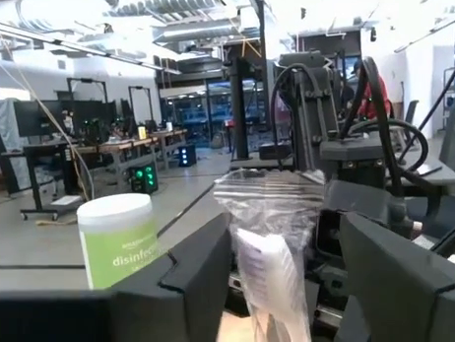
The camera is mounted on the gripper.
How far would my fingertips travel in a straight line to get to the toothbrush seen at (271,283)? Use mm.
approx 20 mm

